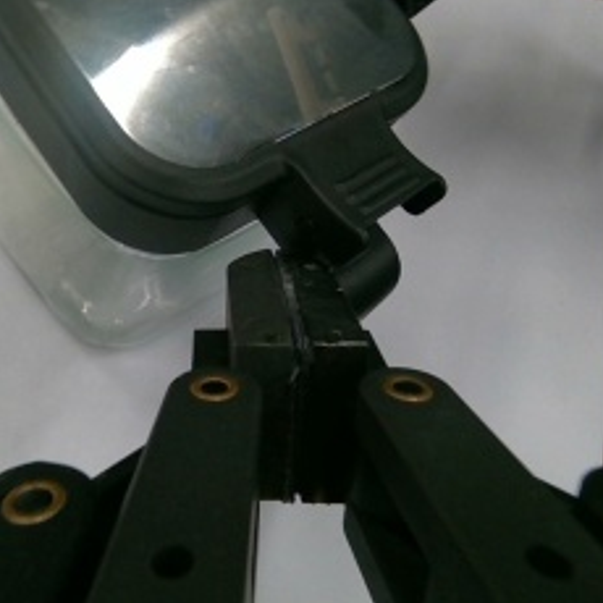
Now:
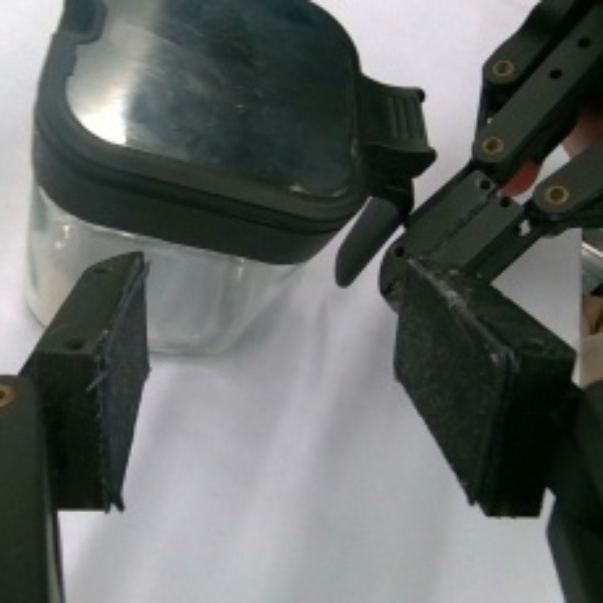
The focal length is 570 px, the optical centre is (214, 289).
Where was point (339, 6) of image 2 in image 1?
out of view
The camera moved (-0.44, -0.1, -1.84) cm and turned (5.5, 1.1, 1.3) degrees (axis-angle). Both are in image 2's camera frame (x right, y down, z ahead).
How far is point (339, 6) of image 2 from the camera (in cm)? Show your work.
Match in image 1: out of view, so can't triangulate
Depth: about 30.5 cm
